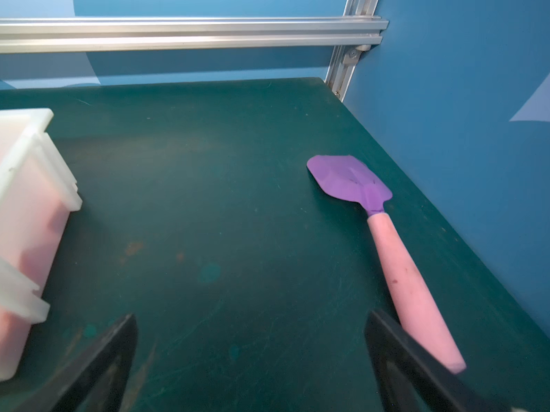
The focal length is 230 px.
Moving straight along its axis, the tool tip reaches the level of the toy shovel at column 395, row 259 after 0.071 meters.
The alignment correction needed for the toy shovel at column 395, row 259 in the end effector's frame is 0.115 meters to the right and 0.033 meters down.
